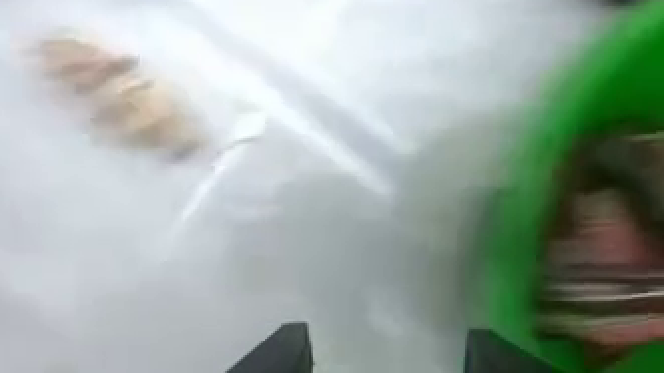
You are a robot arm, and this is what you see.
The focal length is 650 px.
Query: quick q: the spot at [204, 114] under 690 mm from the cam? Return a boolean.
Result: True
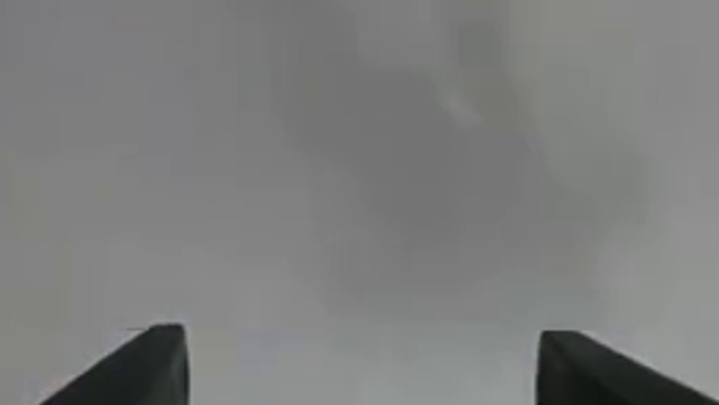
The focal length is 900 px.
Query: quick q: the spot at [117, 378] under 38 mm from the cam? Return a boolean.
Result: False
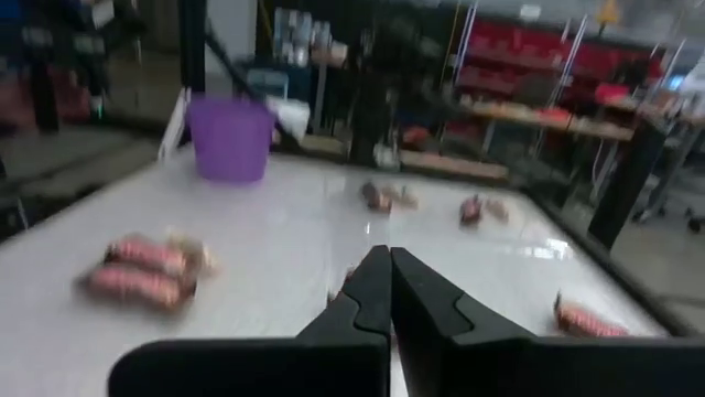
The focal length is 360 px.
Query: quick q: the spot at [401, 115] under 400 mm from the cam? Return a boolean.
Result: False
